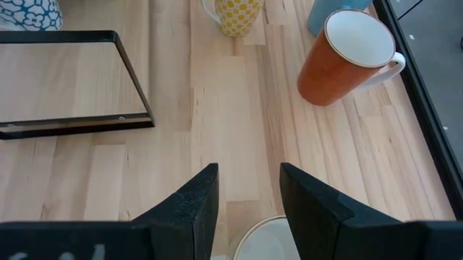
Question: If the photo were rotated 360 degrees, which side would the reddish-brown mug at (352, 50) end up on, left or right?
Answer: Right

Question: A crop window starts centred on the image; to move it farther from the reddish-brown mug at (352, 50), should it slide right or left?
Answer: Left

